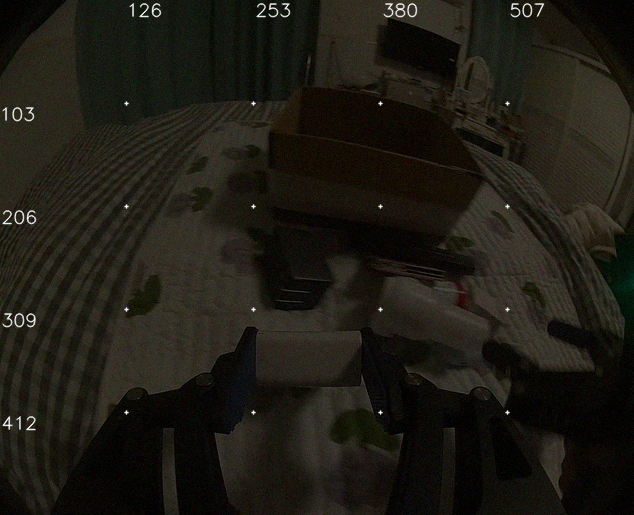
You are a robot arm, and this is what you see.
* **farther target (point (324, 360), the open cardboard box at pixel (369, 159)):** The open cardboard box at pixel (369, 159)
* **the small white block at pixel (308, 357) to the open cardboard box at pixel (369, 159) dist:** 16.3 cm
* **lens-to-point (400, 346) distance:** 18.4 cm
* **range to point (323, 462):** 11.5 cm
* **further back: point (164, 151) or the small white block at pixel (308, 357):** Point (164, 151)
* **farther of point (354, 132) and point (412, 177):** Point (354, 132)
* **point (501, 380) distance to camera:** 15.6 cm
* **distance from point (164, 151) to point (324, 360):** 33.1 cm
